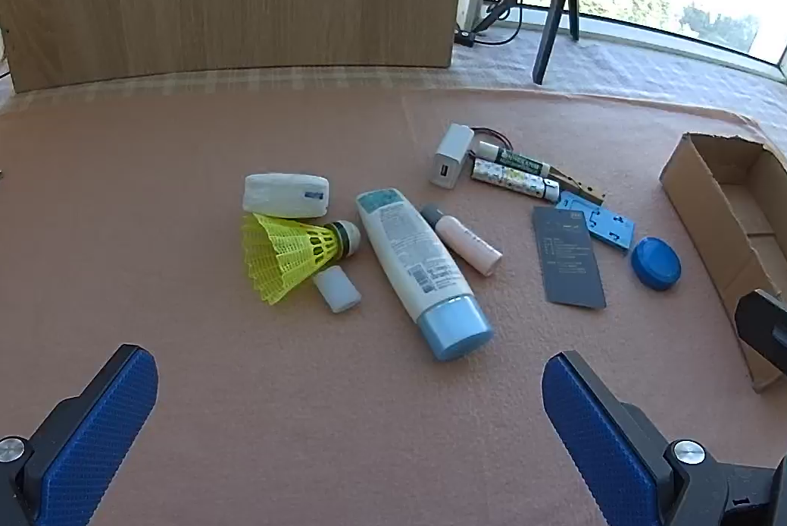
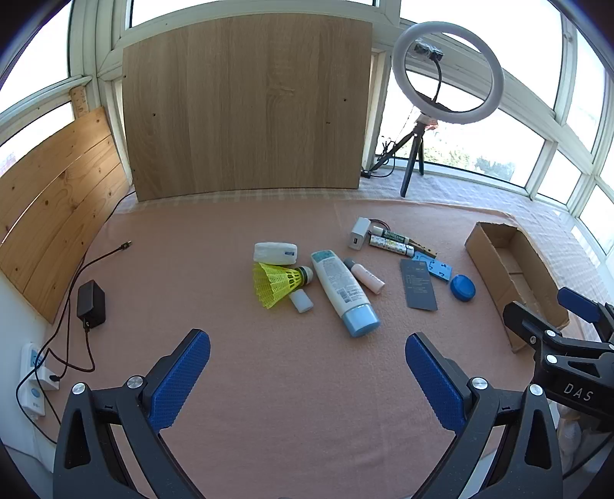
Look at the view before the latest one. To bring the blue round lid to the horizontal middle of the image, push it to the left.
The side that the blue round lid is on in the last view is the right.
